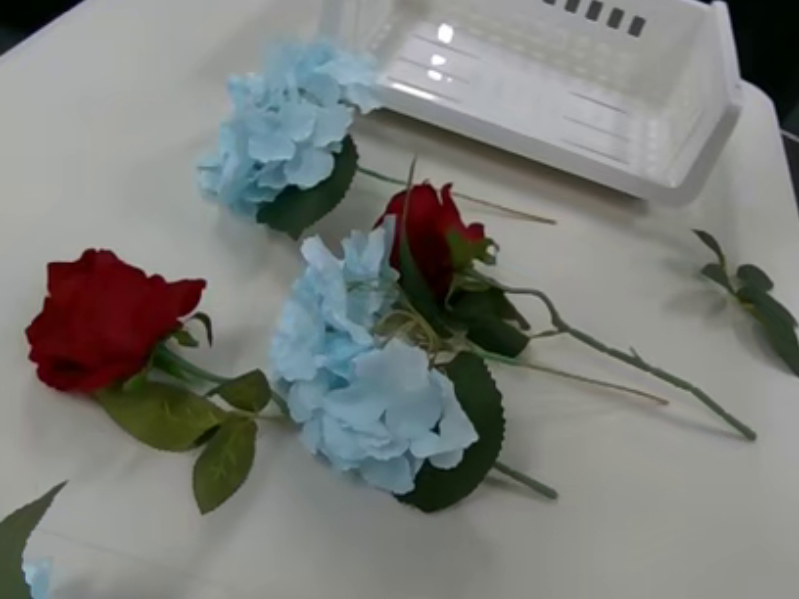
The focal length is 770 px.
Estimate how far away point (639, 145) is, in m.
0.785
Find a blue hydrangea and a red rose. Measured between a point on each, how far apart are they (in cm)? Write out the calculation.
Blue hydrangea: pixel (298, 120), depth ≈ 52.4 cm
Red rose: pixel (96, 320), depth ≈ 39.1 cm
Offset across the image ≈ 16.6 cm
Depth offset = 52.4 - 39.1 = 13.3 cm
Total distance = √(offset across the image² + depth offset²) = √(16.6² + 13.3²) = 21.3 cm
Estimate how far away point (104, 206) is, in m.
0.528
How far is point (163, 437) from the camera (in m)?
0.421
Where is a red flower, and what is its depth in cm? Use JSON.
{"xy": [431, 224], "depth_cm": 51.1}
